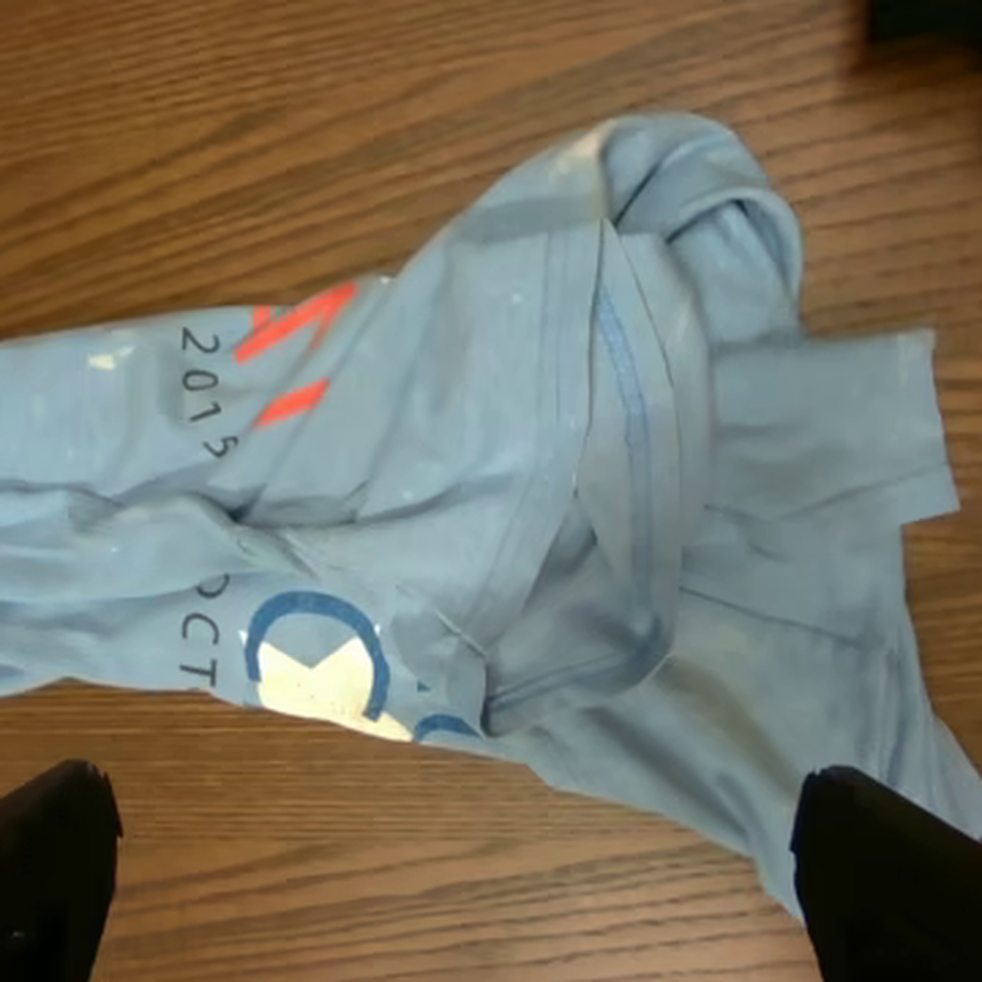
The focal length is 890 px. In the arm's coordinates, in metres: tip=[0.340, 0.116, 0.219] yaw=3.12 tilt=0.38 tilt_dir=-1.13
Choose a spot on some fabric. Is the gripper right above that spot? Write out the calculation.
Fabric: at (481, 506)
Spot straight below the gripper: (565, 538)
Error right in the picture ≈ -0.027 m
Error up in the picture ≈ 0.011 m
Picture right, in the arm's axes = (cos(yaw), sin(yaw)) = (cos(3.12), sin(3.12)) = (-1.000, 0.022)
Picture up, in the arm's axes = (-sin(yaw), cos(yaw)) = (-0.022, -1.000)
Move = error right · picture right + error up · picture up = -0.027 · (-1.000, 0.022) + 0.011 · (-0.022, -1.000) = (0.027, -0.012) m
Goal = tip + move = (0.340, 0.116) + (0.027, -0.012) = (0.367, 0.104) m
Distance to move = √(0.027² + (-0.012)²) = 0.030 m
Lined up (within 0.02 m)? 0.030 ≥ 0.02, so no
